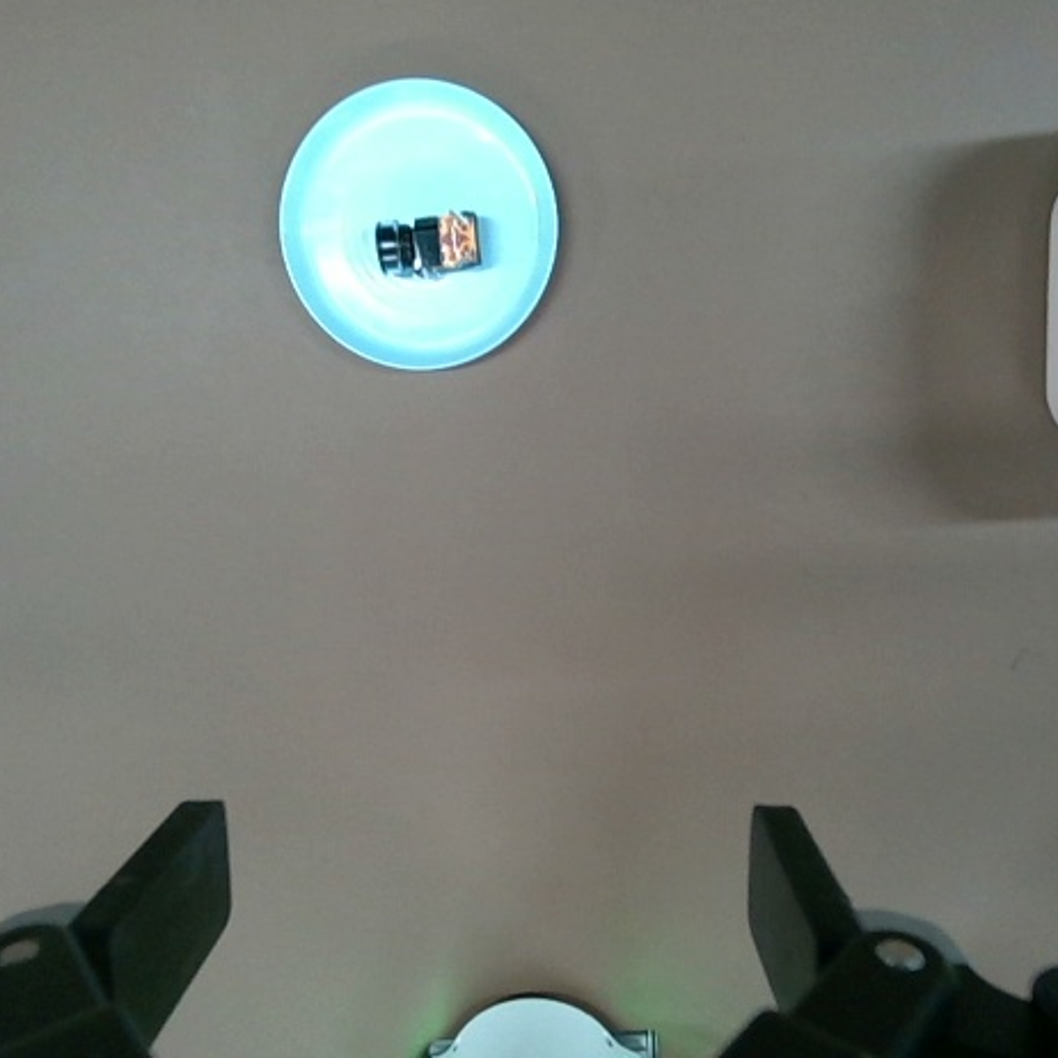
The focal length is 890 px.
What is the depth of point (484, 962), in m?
0.714
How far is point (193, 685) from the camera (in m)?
0.673
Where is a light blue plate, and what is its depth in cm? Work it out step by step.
Location: (404, 152)
Opposite edges: (419, 81), (419, 369)
Size in the image = 369 - 81 = 288 px
Real size ~ 18.6 cm
Depth = focal length * real size / size in the image = 890 * 18.6 / 288 = 57.5 cm
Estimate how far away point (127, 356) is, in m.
0.625
